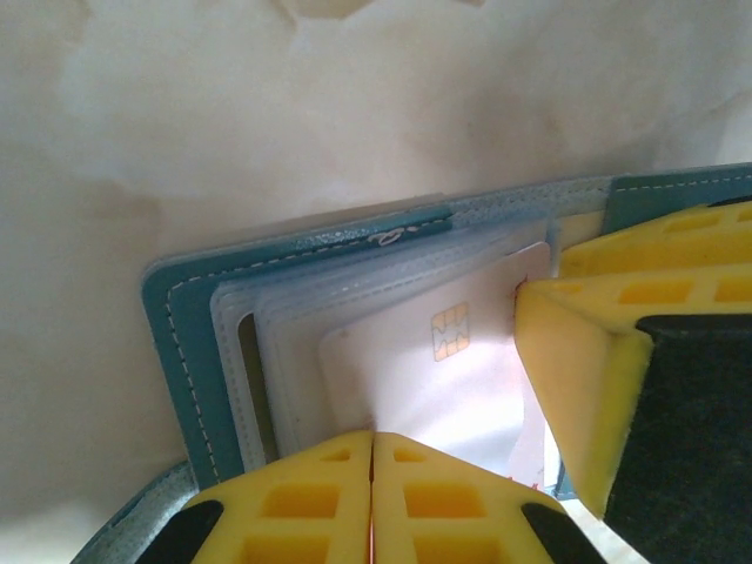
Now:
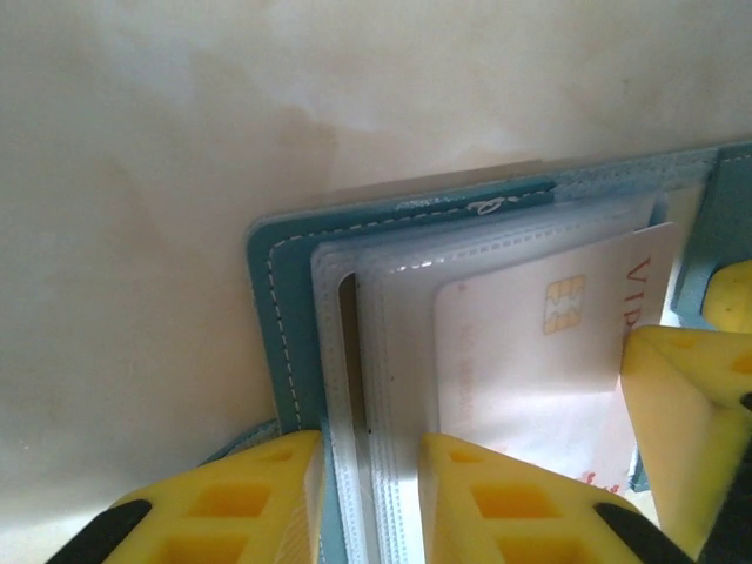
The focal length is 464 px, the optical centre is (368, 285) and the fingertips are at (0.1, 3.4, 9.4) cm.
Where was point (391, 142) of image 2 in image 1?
[225, 204]
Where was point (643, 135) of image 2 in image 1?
[498, 172]
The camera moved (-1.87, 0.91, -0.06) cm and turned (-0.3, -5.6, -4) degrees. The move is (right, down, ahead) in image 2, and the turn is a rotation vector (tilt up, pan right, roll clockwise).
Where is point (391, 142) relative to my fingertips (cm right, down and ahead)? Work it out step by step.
Match in image 1: (225, 204)
Lens distortion: small
With the camera's turn undone = (225, 204) rotated by (0.3, 5.6, 4) degrees = (279, 195)
Parallax in x = 279 - 391 = -112 px
Pixels from centre = 279 - 368 = -89 px
Depth = (focal length * move right - pixels from centre * move ahead) / parallax = (464 * (-1.87) - (-89) * (-0.06)) / (-112) = (-867.68 - 5.34) / (-112) = -873.02 / (-112) = 7.8 cm
Right of the camera = (x - centre x) * depth / focal length = (391 - 368) * 7.8 / 464 = 0.4 cm
Down from the camera = (y - centre y) * depth / focal length = (142 - 285) * 7.8 / 464 = -2.4 cm
From the fingertips = (right, down, depth) - fingertips = (0.4, -2.4, 7.8) - (0.1, 3.4, 9.4) = (0.3, -5.8, -1.6) cm
Between the fingers? no
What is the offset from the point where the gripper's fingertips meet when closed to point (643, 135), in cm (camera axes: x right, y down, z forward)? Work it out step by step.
Match in image 1: (498, 172)
Lens distortion: small
With the camera's turn undone = (498, 172) rotated by (0.3, 5.6, 4) degrees = (557, 177)
Parallax in x = 557 - 643 = -86 px
Pixels from centre = 557 - 368 = 189 px
Depth = (focal length * move right - pixels from centre * move ahead) / parallax = (464 * (-1.87) - 189 * (-0.06)) / (-86) = (-867.68 - (-11.34)) / (-86) = -856.34 / (-86) = 10.0 cm
Right of the camera = (x - centre x) * depth / focal length = (643 - 368) * 10.0 / 464 = 5.9 cm
Down from the camera = (y - centre y) * depth / focal length = (135 - 285) * 10.0 / 464 = -3.2 cm
From the fingertips = (right, down, depth) - fingertips = (5.9, -3.2, 10.0) - (0.1, 3.4, 9.4) = (5.8, -6.6, 0.6) cm
Between the fingers? no
